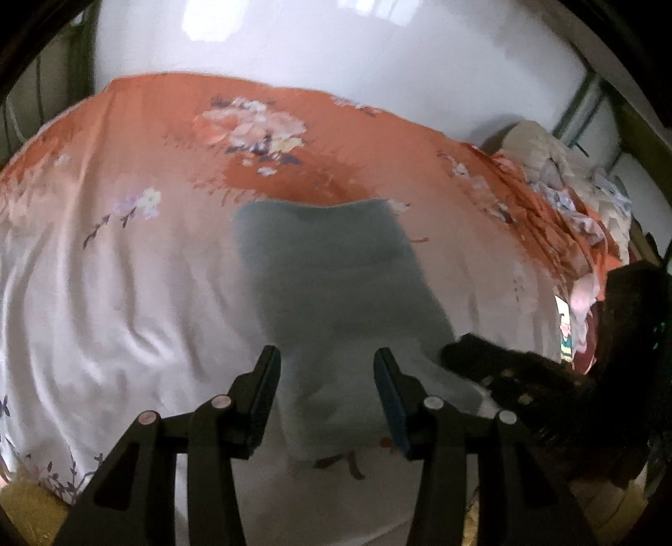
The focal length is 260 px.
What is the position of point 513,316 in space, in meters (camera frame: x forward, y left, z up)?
(0.304, -0.276, -0.043)

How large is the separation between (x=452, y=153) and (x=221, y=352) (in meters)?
0.765

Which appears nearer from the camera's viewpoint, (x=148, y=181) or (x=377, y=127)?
(x=148, y=181)

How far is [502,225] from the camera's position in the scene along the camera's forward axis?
1.511ft

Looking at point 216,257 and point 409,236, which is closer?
point 216,257

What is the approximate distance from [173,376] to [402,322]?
175 millimetres

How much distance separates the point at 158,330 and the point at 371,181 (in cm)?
36.2

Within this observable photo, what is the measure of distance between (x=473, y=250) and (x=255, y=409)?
37.8cm

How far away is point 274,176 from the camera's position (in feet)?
1.075

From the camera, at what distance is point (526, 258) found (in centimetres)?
40.8

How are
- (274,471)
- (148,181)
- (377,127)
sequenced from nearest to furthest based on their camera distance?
1. (274,471)
2. (148,181)
3. (377,127)

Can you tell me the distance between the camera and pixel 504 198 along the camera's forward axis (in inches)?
22.04

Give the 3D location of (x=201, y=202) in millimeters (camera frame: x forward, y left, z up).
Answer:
(256, 140, 95)

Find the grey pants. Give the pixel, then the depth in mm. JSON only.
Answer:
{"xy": [336, 294], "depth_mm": 187}

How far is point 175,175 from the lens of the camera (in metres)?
0.275

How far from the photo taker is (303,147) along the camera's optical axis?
404 mm

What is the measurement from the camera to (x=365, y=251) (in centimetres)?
21.1

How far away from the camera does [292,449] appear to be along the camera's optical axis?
4.97 inches
